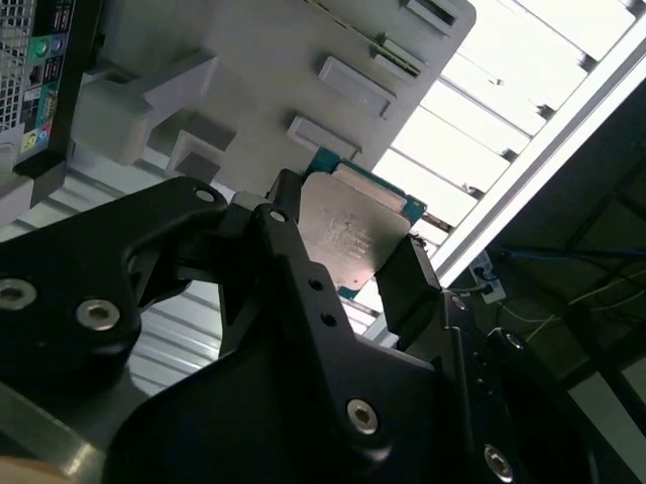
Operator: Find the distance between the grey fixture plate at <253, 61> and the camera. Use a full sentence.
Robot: Along the camera's viewing axis, the grey fixture plate at <253, 61> is 28.5 cm out.
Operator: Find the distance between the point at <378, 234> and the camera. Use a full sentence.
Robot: Along the camera's viewing axis, the point at <378, 234> is 14.6 cm out.
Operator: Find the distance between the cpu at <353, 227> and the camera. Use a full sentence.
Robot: Along the camera's viewing axis, the cpu at <353, 227> is 14.5 cm out.
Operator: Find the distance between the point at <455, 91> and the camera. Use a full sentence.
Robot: Along the camera's viewing axis, the point at <455, 91> is 29.7 cm out.
